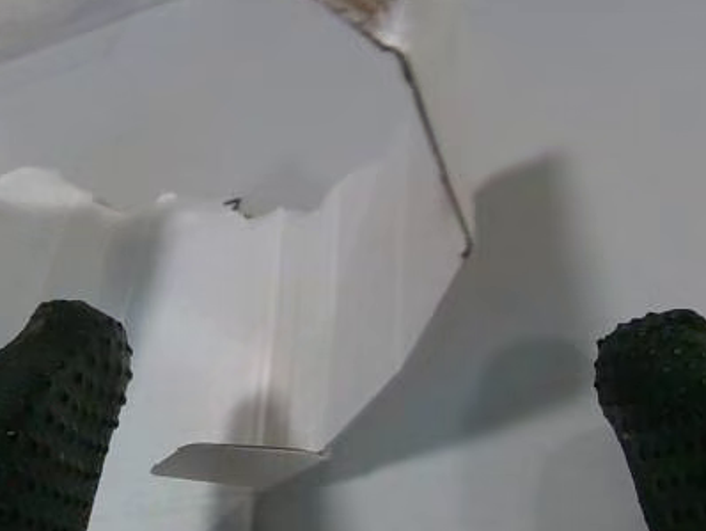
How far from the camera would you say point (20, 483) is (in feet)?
0.217

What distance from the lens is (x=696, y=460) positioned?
78 millimetres

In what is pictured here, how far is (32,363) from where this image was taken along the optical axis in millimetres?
76

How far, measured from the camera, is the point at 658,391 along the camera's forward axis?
8.5 cm

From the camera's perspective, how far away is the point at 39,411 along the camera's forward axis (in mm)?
71
